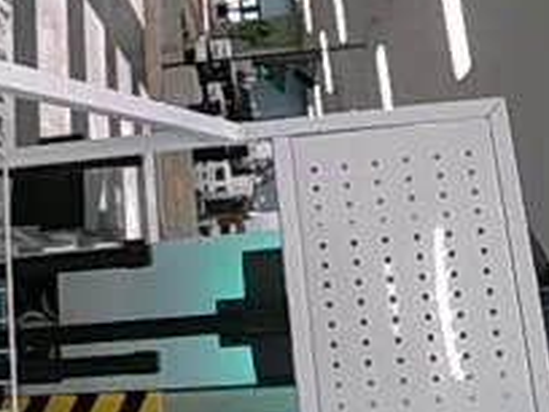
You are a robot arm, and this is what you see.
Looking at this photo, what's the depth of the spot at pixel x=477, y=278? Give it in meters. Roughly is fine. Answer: 0.5 m.
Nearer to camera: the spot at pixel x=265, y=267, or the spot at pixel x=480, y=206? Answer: The spot at pixel x=480, y=206.
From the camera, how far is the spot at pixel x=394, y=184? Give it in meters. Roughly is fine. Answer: 0.5 m.
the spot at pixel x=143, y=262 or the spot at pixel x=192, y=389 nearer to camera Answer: The spot at pixel x=143, y=262.
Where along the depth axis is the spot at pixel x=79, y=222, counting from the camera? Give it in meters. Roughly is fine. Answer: 2.0 m.
